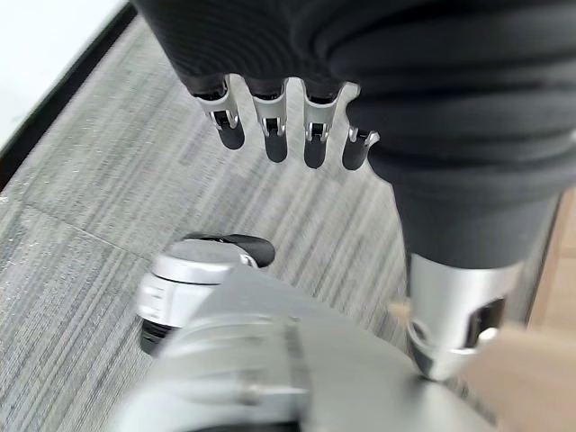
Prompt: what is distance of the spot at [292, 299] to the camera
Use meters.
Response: 0.177

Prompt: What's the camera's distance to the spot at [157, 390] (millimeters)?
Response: 116

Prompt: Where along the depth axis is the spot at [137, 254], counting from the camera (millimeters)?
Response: 550

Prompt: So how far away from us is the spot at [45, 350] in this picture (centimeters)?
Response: 50.3

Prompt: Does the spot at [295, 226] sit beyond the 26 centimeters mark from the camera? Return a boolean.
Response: True

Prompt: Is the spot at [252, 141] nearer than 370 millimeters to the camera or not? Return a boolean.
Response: False

